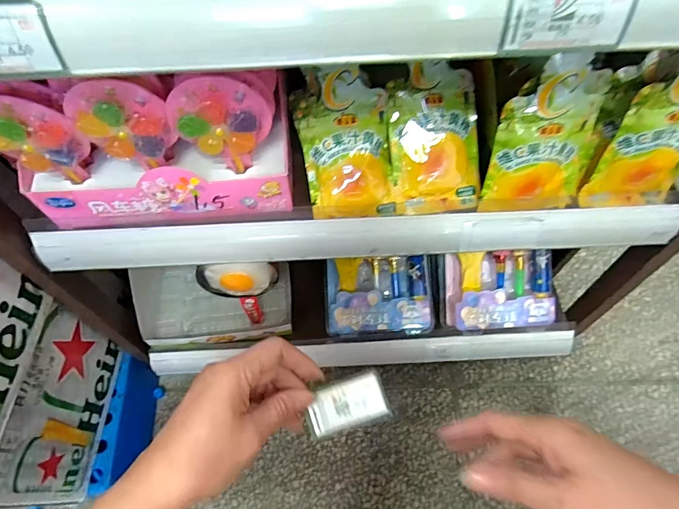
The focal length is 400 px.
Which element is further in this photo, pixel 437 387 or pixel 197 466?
pixel 437 387

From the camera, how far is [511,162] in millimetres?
330

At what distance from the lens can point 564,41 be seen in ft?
0.68

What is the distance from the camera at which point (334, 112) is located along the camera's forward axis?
344 millimetres

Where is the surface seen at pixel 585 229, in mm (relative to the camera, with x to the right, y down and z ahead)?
(229, -23, 376)

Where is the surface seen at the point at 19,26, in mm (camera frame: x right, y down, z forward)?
(-155, -110, 196)

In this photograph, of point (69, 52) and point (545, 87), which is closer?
point (69, 52)

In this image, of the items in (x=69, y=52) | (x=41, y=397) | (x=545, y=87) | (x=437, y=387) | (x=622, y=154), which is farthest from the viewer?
(x=437, y=387)

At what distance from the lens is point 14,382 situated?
14.56 inches

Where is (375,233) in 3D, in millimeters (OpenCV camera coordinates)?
(34, -19, 381)

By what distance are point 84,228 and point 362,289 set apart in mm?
331

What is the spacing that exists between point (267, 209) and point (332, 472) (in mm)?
417

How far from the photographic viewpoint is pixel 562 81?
0.944 ft

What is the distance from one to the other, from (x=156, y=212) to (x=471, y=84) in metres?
0.29

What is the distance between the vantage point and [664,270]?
0.73 m

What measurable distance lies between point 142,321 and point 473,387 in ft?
1.63

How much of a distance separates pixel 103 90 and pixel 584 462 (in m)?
0.38

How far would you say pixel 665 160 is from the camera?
332 mm

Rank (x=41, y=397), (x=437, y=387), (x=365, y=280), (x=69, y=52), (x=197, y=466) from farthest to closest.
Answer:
(x=437, y=387), (x=365, y=280), (x=41, y=397), (x=197, y=466), (x=69, y=52)

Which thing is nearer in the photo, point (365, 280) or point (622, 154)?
point (622, 154)

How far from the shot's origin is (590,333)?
67.6 cm

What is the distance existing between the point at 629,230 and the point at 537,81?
7.22 inches

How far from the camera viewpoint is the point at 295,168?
37.4cm
